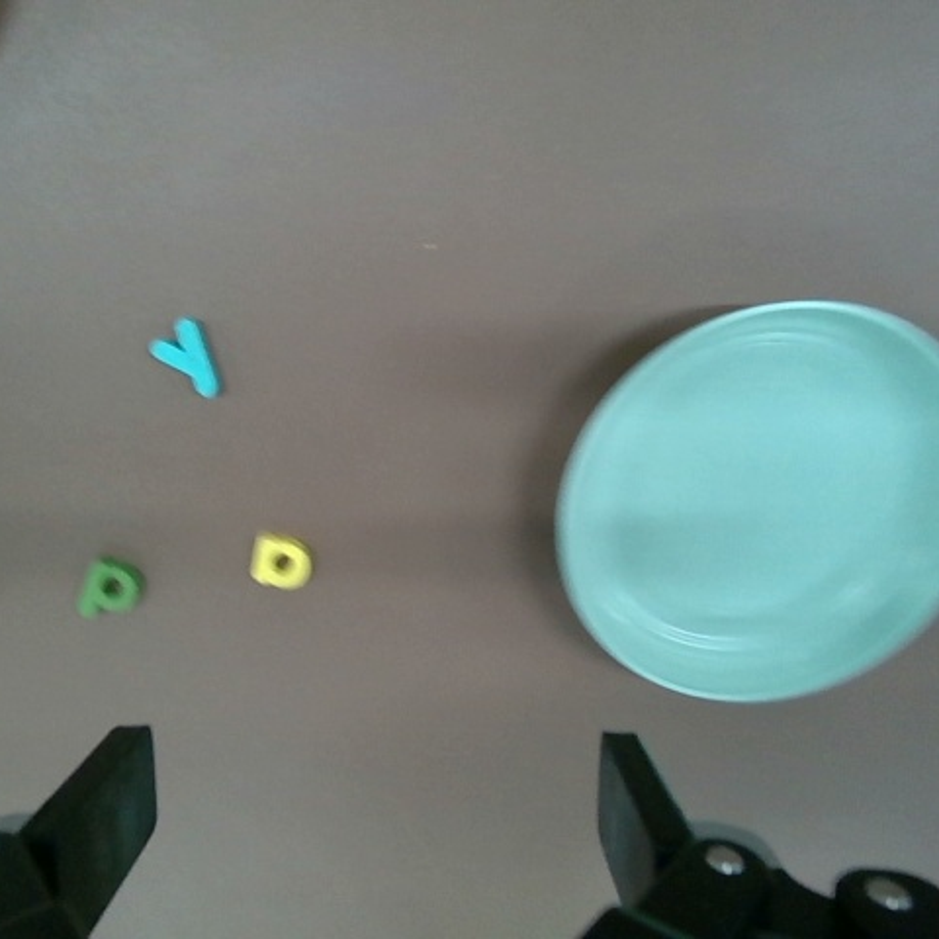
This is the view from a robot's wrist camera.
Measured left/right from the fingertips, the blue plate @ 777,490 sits 18.0 centimeters to the right.
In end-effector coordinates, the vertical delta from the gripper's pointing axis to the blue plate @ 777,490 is 2.7 centimeters up.
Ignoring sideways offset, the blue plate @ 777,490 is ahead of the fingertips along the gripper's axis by 20.6 centimeters.
